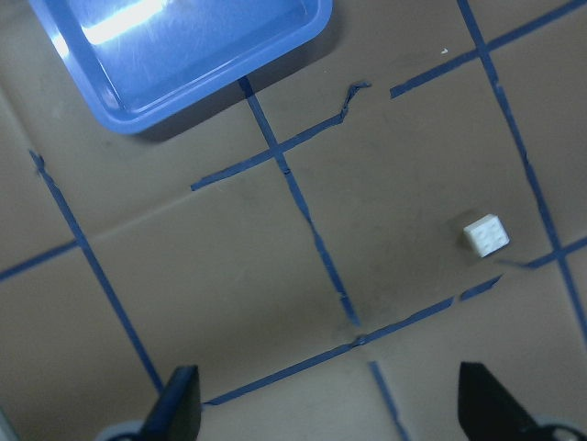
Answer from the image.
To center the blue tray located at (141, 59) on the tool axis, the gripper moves 173 millimeters to the left and 193 millimeters up.
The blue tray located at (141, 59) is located 402 millimeters from the end effector's fingertips.
